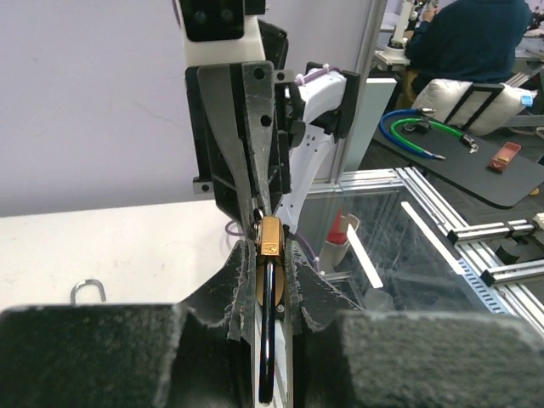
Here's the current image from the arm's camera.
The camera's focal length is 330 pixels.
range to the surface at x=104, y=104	27.0 inches
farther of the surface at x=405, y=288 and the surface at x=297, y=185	the surface at x=405, y=288
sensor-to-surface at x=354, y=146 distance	36.7 inches
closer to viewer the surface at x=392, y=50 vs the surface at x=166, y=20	the surface at x=166, y=20
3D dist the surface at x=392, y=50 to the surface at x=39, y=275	74.0 inches
